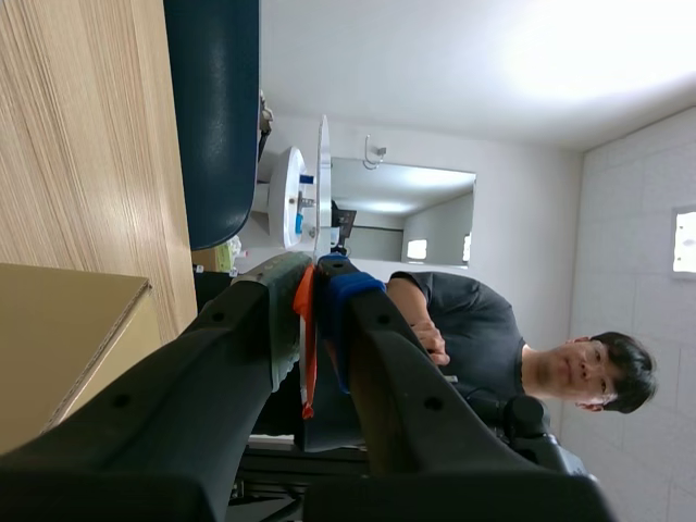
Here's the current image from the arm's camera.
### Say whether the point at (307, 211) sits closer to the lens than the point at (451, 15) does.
No.

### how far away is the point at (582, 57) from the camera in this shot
1.64 meters.

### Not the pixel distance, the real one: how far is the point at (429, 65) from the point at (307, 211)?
1.12 meters.

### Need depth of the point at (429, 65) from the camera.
1.85 meters.

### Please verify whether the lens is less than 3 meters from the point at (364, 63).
Yes.

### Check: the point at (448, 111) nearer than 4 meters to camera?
Yes.

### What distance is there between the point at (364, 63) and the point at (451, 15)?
0.50 meters.

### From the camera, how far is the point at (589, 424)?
2.36 meters.

